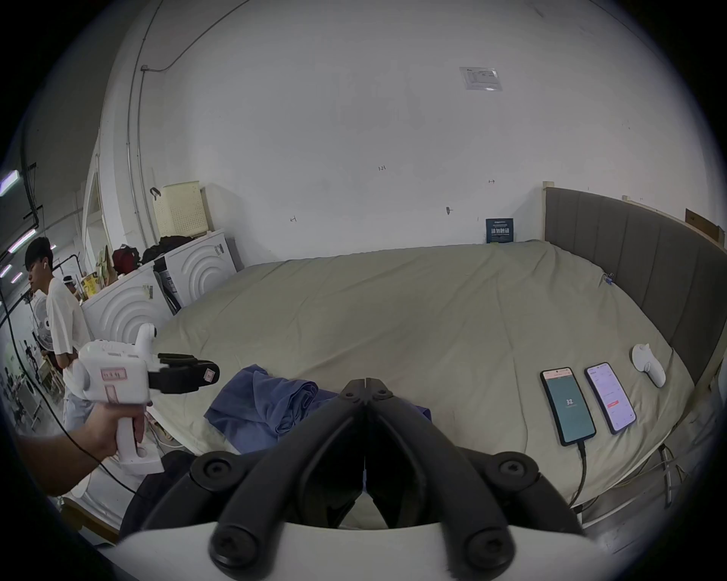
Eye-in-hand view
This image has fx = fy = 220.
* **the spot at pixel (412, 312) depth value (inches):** 23
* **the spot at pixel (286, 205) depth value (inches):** 52
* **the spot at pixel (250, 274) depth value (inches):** 50
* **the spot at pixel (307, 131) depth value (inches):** 41
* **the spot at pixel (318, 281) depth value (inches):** 36
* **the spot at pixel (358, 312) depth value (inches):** 25
